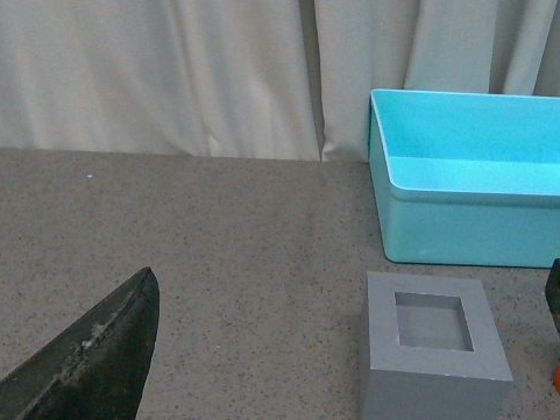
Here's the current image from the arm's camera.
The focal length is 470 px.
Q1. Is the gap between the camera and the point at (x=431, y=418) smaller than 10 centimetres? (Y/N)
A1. N

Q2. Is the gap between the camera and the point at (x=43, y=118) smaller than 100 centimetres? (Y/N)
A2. Y

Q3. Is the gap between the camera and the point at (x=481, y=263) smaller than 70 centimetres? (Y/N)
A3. Y

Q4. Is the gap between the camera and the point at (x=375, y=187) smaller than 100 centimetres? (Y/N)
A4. Y

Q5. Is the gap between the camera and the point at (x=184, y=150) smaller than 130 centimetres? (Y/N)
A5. Y

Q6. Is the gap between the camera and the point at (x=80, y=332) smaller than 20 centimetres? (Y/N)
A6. Y

